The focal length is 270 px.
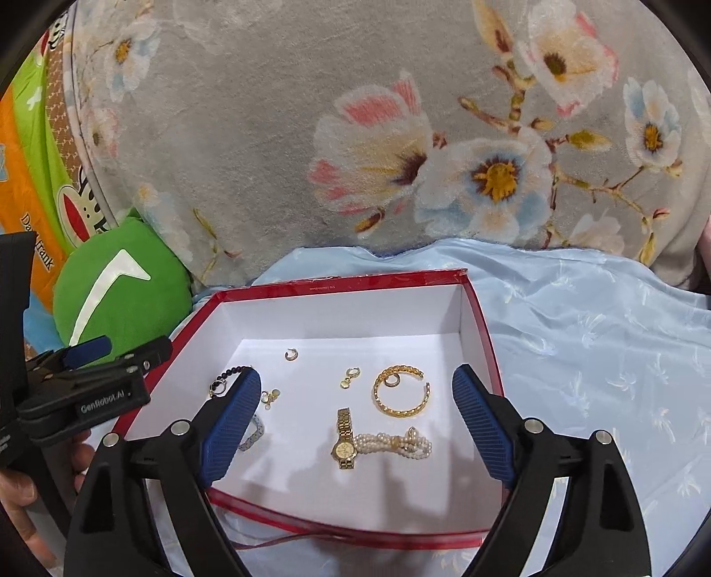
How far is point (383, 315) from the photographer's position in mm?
324

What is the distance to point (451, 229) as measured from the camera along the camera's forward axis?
0.389 metres

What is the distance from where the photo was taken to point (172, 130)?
0.301 meters

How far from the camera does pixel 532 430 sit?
0.064 meters

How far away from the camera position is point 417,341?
1.070 ft

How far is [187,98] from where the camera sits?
26.6 centimetres

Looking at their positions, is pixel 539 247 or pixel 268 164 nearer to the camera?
pixel 268 164

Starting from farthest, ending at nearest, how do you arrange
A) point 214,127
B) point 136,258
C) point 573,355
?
1. point 136,258
2. point 214,127
3. point 573,355

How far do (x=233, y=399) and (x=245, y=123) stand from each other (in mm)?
369

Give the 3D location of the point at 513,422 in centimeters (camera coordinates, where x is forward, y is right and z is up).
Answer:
(7.1, 5.0, -4.0)

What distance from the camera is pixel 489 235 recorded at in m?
0.377

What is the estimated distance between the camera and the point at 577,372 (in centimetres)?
22.6

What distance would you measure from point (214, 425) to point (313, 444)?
195 mm

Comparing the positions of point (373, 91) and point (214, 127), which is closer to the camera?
point (373, 91)

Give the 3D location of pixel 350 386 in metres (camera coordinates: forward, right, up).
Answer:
(0.290, -0.008, -0.097)

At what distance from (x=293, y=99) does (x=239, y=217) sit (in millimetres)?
216

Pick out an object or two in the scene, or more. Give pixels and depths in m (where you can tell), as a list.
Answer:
- green round cushion [120,289]: 0.387 m
- gold watch [345,440]: 0.230 m
- gold open bangle [401,391]
- pearl bracelet [396,444]

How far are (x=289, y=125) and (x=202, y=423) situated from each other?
0.355 m
